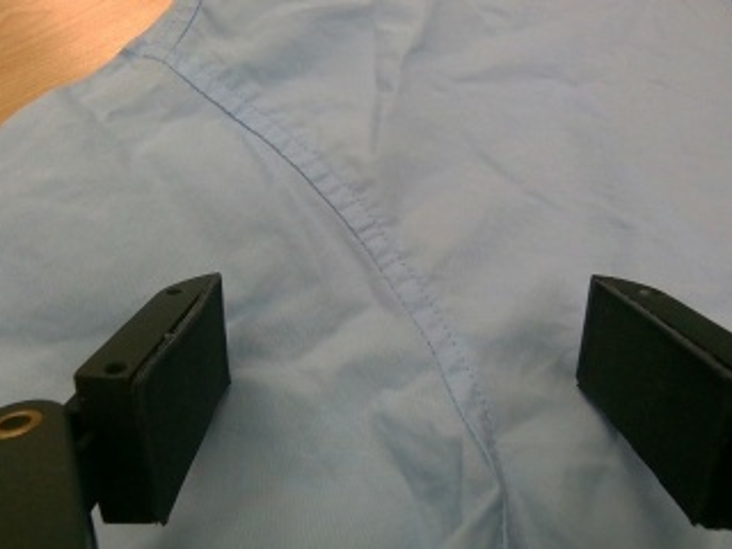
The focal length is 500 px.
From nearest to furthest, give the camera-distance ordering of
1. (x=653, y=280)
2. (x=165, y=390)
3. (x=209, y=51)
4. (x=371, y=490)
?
(x=165, y=390) → (x=371, y=490) → (x=653, y=280) → (x=209, y=51)

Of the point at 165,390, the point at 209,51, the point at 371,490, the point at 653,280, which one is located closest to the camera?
the point at 165,390

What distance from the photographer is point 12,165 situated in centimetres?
12.3

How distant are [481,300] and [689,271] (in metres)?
0.049

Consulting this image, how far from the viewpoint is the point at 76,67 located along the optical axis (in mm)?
153

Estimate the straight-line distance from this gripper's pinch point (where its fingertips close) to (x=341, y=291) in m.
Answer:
0.014

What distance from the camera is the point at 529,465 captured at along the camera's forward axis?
0.307 ft

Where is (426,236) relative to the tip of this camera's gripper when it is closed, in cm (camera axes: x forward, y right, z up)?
(0.6, 0.6, 1.7)

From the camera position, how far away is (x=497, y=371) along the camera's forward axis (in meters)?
0.103

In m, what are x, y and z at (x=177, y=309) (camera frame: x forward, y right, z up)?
(0.078, -0.030, -0.006)

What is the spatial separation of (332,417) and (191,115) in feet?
0.311

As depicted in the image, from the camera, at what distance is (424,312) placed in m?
0.110

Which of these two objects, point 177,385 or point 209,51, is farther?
point 209,51

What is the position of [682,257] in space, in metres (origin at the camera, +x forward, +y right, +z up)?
(0.116, 0.074, 0.004)

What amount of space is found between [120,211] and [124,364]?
0.244 ft

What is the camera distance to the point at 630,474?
84 mm

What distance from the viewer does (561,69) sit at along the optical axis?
147 millimetres

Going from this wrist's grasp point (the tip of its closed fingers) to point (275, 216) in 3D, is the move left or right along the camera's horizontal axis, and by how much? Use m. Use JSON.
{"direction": "left", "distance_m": 0.031}

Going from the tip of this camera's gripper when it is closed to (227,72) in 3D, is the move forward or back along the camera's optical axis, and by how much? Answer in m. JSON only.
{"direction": "forward", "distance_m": 0.030}

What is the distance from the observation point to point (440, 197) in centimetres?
12.6

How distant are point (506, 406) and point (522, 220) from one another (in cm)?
4.7

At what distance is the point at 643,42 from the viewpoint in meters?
0.153

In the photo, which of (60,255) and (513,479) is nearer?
(513,479)

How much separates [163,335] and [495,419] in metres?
0.064

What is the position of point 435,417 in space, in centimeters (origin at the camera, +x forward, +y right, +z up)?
(9.9, 1.4, -2.8)

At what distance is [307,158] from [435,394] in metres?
0.070

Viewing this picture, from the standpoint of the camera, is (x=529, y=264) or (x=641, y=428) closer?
(x=641, y=428)
